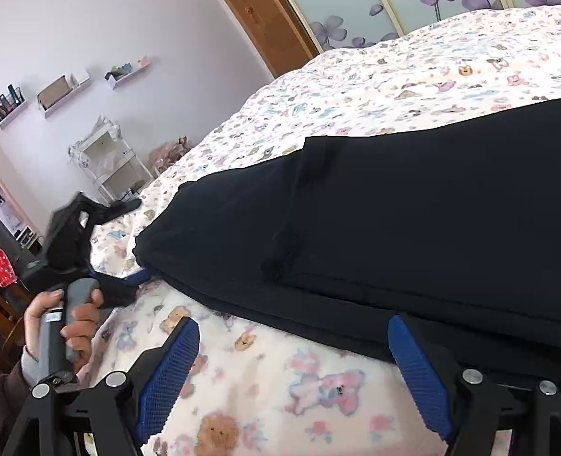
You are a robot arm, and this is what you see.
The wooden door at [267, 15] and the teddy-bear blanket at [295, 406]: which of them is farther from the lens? the wooden door
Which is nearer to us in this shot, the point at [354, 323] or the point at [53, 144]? the point at [354, 323]
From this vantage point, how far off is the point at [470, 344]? 0.11 meters
